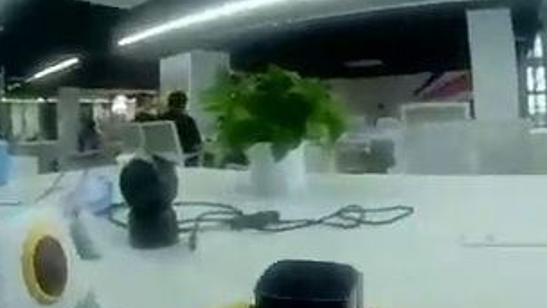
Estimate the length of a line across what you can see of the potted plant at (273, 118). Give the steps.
True size ~ 26.7 cm
Opposite edges: (234, 155), (316, 80)
Size in the image = sqrt((316 - 234)**2 + (155 - 80)**2) = 111 px
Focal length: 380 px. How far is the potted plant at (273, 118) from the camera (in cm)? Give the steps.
Depth = focal length * true size / size in the image = 380 * 26.7 / 111 = 91.4 cm
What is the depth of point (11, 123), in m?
4.05
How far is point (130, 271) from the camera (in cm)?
42.5
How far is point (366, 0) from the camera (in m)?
4.46
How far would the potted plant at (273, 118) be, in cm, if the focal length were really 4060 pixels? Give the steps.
Depth = focal length * true size / size in the image = 4060 * 26.7 / 111 = 976.6 cm
